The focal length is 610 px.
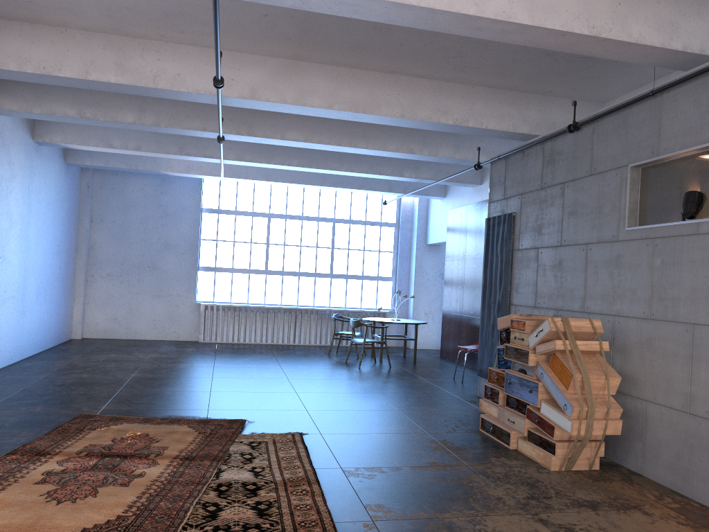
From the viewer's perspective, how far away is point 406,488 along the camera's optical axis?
4.56 metres

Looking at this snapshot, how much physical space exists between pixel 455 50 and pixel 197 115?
3.87 meters

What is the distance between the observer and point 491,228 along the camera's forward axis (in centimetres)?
844

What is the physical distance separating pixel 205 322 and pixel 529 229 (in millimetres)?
8526

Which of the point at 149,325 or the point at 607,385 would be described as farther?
the point at 149,325

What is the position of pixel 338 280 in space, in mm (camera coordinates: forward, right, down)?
(14638, -995, 19)

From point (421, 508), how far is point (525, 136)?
16.9 ft

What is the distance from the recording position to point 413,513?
4.07 metres

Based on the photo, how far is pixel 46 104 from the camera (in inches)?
313

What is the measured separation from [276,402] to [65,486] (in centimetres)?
343

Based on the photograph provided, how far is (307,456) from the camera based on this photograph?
519 centimetres

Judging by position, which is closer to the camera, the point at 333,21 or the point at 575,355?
the point at 575,355

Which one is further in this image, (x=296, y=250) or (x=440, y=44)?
(x=296, y=250)

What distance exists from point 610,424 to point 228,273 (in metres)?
10.5

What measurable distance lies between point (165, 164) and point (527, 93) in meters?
7.50

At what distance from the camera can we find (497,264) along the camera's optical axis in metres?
8.17

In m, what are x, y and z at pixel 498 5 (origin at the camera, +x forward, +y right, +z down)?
(4.43, 0.85, -1.98)

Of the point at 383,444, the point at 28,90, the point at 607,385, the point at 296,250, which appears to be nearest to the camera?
the point at 607,385

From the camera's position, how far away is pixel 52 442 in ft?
16.9

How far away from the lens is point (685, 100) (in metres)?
4.97

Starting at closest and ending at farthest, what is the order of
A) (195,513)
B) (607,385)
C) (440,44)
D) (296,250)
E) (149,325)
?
(195,513) → (607,385) → (440,44) → (149,325) → (296,250)

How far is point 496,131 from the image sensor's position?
24.8 feet

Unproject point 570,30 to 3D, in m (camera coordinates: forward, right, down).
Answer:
(4.58, 1.42, -1.86)
